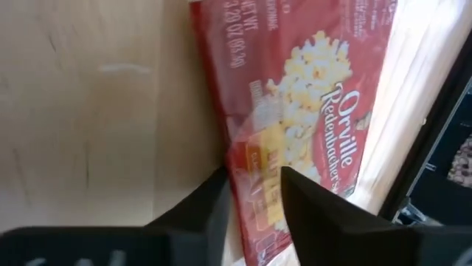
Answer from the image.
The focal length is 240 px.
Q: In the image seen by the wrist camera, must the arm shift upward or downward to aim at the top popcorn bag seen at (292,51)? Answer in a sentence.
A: I'd say up.
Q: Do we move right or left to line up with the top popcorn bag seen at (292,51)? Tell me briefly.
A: My answer: right.
